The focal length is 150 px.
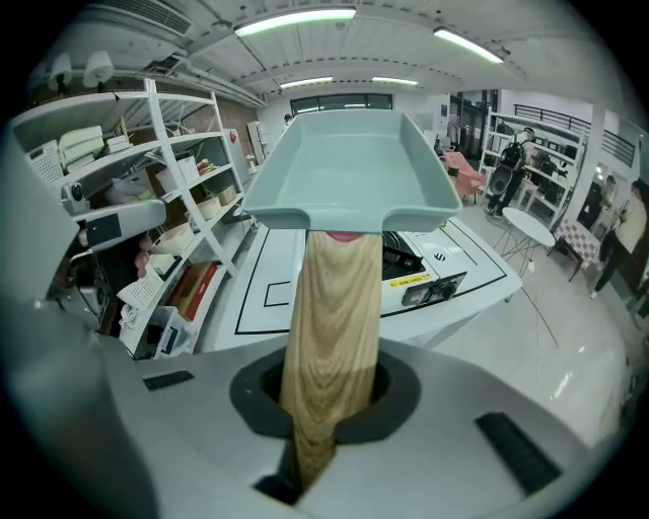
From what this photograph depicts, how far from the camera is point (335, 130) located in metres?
0.156

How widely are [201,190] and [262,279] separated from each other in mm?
2453

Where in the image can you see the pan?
(351, 168)

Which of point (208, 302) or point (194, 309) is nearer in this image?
point (194, 309)

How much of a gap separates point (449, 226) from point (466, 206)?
2719mm

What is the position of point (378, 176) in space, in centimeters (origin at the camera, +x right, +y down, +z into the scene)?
(4.9, -7.9, 13.9)

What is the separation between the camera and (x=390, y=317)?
0.275 metres

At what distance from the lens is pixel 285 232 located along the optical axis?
0.552 meters

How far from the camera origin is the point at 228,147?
1.552 metres

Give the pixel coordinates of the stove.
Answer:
(418, 263)

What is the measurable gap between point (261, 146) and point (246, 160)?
4.849 ft

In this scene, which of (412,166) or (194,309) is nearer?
(412,166)

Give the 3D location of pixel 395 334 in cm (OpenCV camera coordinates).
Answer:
(12.3, 14.4, 25.1)

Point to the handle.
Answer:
(330,324)

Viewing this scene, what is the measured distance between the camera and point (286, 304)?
1.070ft

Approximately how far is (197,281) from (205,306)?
0.254 meters

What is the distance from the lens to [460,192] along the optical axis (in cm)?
201.4

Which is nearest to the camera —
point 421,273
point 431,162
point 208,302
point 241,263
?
point 431,162

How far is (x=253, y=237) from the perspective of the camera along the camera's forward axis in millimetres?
2143

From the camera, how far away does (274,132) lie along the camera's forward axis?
398.5 cm
